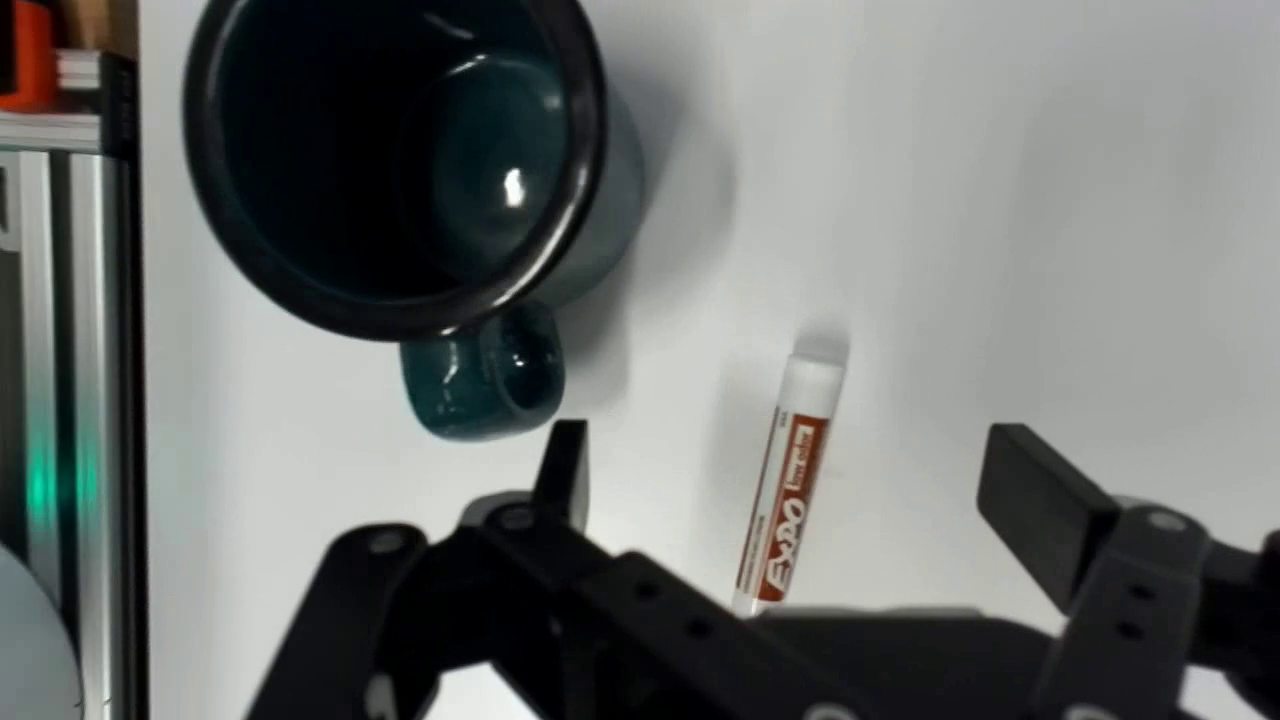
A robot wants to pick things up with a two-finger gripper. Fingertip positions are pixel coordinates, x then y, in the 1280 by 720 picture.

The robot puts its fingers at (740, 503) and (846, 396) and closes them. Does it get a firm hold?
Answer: No

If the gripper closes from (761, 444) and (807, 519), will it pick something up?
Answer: No

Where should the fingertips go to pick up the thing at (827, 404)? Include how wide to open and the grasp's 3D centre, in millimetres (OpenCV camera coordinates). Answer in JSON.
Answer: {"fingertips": [[728, 463], [844, 496]], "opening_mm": 40, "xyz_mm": [48, 40, 251]}

